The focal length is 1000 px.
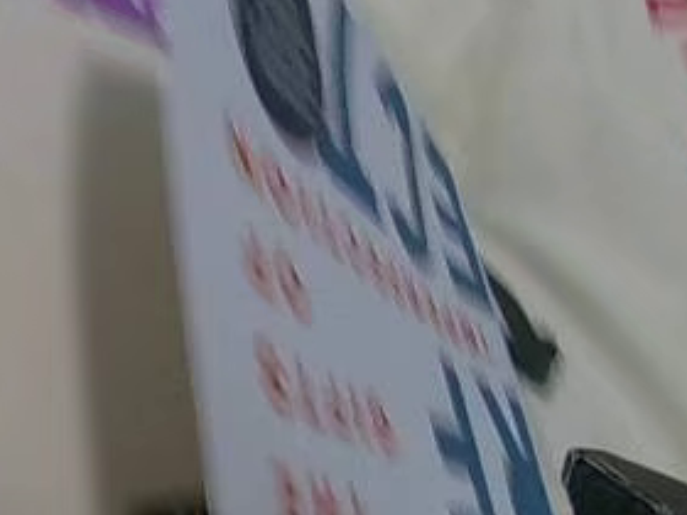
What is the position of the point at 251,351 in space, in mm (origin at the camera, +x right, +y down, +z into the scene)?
(-11, 11, 115)

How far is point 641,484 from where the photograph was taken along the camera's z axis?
10.6 cm

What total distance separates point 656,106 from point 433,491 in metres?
0.212

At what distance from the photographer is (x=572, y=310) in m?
0.286

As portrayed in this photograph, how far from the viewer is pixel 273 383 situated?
0.382 feet

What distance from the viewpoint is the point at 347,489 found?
12.5cm

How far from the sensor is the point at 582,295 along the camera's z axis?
0.949ft

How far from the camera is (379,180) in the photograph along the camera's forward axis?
0.185m

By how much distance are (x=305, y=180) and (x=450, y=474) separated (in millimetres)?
53

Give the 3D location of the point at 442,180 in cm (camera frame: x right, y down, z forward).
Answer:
(2.1, -1.6, 22.4)

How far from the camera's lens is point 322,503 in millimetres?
117

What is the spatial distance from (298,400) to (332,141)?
0.059m

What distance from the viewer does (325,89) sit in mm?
173
